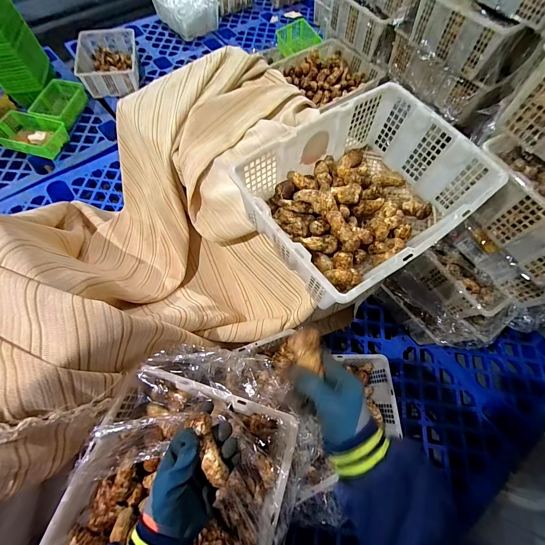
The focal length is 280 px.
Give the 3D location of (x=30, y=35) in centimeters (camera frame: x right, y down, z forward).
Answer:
(-130.7, -127.8, 151.8)

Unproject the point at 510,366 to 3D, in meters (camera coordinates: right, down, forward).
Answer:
(1.051, 0.417, 1.239)

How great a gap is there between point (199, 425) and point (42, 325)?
0.303m

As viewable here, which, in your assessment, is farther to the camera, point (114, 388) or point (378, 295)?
point (378, 295)

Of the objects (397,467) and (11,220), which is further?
(11,220)

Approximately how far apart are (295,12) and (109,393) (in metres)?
2.650

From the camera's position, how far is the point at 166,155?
799 mm

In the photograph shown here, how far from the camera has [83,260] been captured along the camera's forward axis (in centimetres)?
101.1

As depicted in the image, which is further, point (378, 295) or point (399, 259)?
point (378, 295)

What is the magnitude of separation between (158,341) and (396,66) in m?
1.339

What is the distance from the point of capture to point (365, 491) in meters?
0.288

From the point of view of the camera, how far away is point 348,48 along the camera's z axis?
122.1 centimetres

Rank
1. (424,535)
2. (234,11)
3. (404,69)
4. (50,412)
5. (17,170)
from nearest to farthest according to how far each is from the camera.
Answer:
(424,535) → (50,412) → (404,69) → (17,170) → (234,11)

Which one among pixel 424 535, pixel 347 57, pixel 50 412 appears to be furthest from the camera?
pixel 347 57

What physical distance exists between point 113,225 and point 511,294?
1345 millimetres

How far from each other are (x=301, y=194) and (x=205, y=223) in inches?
12.04

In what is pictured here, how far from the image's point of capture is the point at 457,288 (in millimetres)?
841

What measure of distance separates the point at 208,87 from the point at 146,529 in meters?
0.995

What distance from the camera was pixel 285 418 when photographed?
1.744 feet

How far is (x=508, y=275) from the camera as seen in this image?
30.11 inches

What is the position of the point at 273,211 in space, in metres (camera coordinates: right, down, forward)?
(0.002, -0.146, 0.677)

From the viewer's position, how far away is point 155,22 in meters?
1.952

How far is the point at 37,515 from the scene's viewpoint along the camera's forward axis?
0.549m
